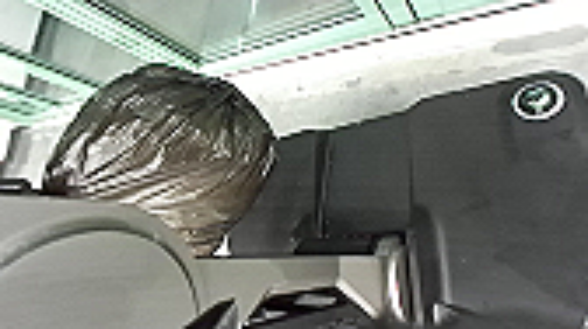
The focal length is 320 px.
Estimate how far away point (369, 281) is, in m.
0.365
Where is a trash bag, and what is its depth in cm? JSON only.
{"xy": [166, 148], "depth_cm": 34.0}
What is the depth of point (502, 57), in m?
0.713
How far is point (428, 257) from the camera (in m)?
0.428
